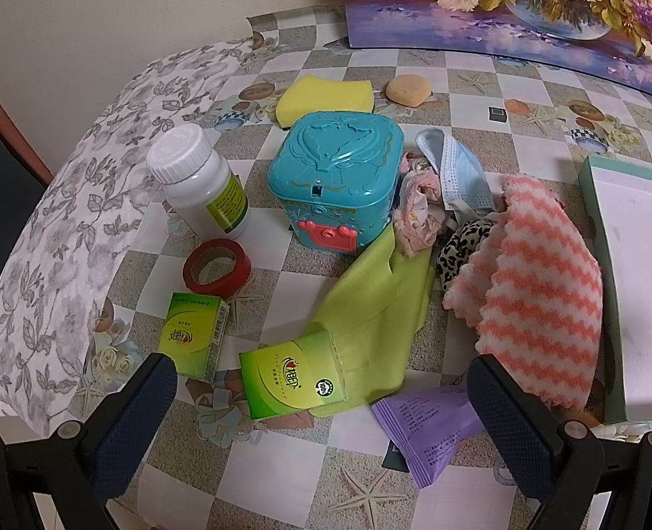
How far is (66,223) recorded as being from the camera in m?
0.378

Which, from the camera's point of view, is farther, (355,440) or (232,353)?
(232,353)

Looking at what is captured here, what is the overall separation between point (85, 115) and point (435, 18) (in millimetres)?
1007

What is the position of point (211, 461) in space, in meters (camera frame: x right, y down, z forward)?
(-0.082, 0.143, 0.210)

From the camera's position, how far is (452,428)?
16.7 centimetres

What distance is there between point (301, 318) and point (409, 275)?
0.086 m

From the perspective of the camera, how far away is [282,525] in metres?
0.179

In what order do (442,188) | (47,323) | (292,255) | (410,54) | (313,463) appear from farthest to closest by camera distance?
(410,54) > (47,323) > (292,255) > (442,188) > (313,463)

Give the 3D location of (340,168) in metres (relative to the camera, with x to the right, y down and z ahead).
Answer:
(0.009, -0.058, 0.201)

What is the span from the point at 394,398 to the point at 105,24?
908 millimetres

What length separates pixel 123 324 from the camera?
0.280m

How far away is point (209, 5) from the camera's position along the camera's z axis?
489mm

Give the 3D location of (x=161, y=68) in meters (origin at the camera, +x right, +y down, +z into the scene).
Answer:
(-0.333, -0.398, 0.555)

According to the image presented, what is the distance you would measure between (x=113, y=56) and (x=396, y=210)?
833 mm

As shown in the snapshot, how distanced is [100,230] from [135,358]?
184 mm

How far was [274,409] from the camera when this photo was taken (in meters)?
0.202

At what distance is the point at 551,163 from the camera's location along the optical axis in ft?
0.898

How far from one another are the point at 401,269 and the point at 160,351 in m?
0.193

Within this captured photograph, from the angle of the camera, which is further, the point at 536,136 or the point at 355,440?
the point at 536,136

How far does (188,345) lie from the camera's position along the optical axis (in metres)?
0.231

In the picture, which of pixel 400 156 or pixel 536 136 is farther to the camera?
pixel 536 136

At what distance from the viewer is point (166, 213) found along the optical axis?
33.6 centimetres

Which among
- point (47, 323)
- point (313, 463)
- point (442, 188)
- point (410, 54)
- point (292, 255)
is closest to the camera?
point (313, 463)
